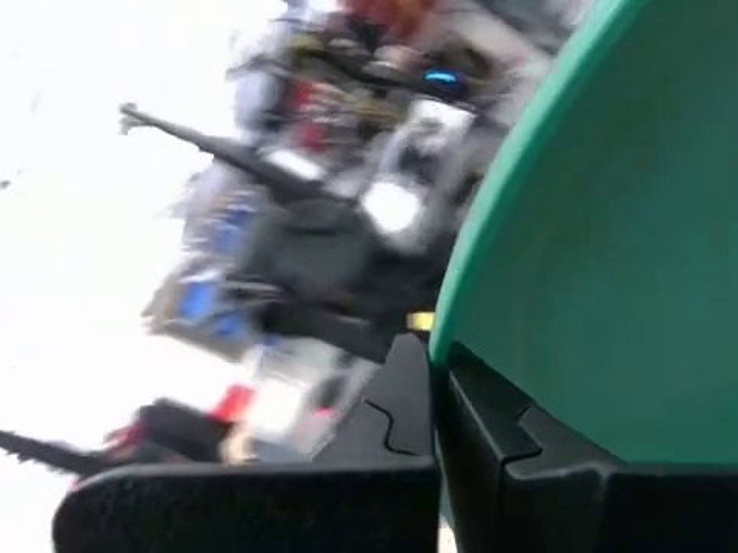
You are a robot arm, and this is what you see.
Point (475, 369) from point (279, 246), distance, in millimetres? 346 millimetres
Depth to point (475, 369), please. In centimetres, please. 9 centimetres
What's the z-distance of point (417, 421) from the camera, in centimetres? 7 centimetres
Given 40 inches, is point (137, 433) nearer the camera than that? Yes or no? No
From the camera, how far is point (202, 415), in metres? 2.38 metres
